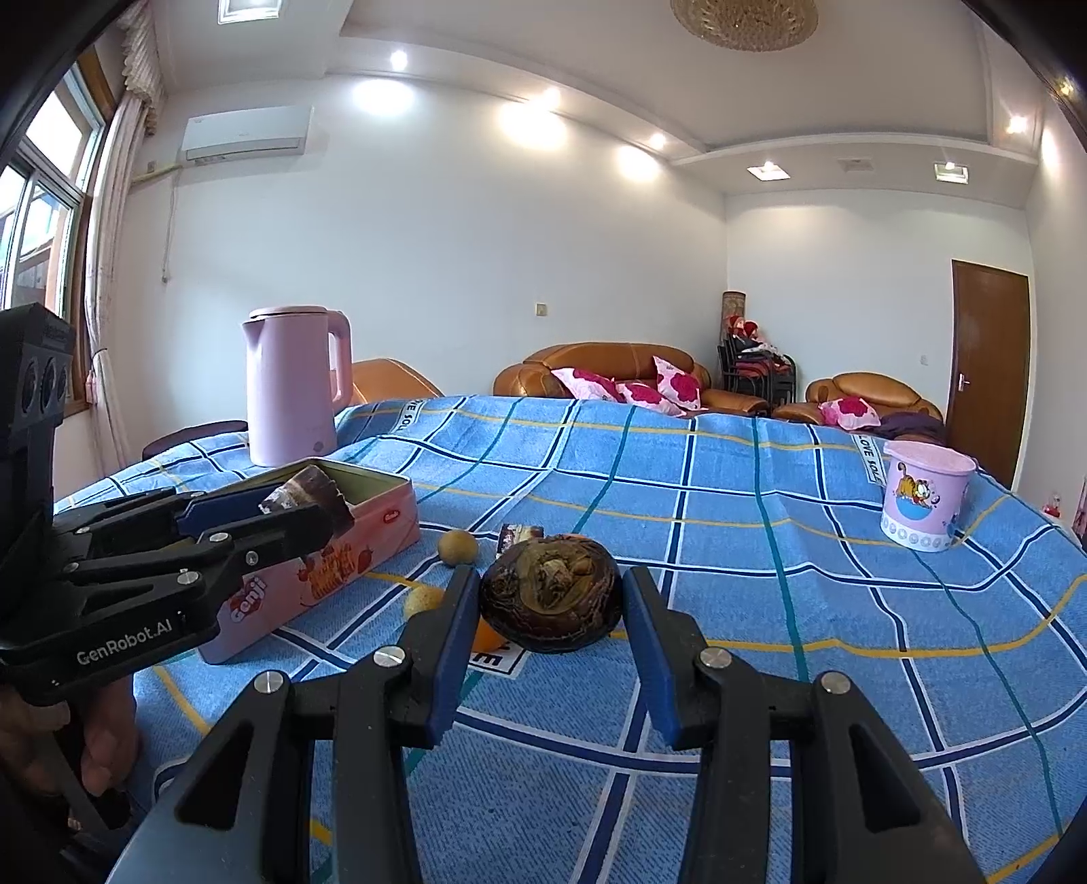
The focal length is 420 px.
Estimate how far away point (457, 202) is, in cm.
228.8
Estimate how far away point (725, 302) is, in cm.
409.5
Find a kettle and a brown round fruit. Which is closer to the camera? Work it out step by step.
Kettle: at (292, 409), depth: about 47.9 cm
Brown round fruit: at (552, 593), depth: about 10.9 cm
Comparison: 10.9 < 47.9
Closer to the camera: brown round fruit
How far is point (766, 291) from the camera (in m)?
3.743
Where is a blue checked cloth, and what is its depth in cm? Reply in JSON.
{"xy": [753, 523], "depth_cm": 32.9}
